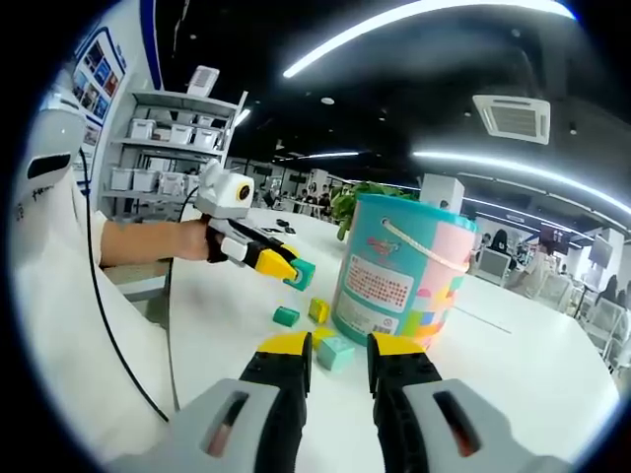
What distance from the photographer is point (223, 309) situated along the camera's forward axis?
0.26m

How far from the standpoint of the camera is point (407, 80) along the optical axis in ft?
6.31

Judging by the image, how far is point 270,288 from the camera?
0.37 meters

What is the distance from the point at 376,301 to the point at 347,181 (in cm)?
616.1

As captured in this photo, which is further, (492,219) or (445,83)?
(492,219)

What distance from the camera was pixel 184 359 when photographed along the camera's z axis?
14.8cm

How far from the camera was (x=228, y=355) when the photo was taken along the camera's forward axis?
0.18 m

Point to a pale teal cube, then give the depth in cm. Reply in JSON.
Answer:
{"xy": [335, 352], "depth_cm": 19.9}

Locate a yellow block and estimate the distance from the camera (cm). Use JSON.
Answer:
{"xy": [318, 310], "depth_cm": 30.0}

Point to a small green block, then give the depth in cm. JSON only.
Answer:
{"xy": [286, 315], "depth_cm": 27.4}

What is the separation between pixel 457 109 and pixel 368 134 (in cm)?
232.3

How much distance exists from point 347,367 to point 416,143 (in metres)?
4.60

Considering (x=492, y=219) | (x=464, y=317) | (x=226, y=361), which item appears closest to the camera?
(x=226, y=361)

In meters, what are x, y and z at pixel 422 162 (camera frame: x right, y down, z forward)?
(2.360, -2.040, 4.752)

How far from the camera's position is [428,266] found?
0.731 feet

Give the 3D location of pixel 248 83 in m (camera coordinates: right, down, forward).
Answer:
(-1.475, -2.794, 2.662)

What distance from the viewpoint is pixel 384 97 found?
8.264ft

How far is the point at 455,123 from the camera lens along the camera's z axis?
2459mm

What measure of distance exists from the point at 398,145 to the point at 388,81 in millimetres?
2293
